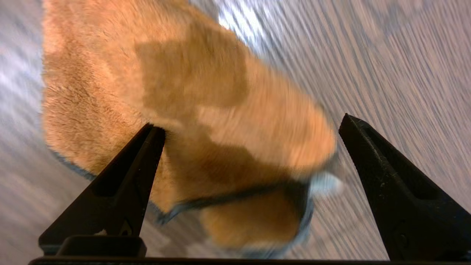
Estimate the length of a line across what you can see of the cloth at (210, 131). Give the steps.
True size ≈ 18.8 cm
Opposite edges: (42, 28), (314, 196)
Size in pixels = √((314 − 42)² + (196 − 28)²) = 320 px
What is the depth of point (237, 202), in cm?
14.9
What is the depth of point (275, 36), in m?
0.137
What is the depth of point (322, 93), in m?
0.152
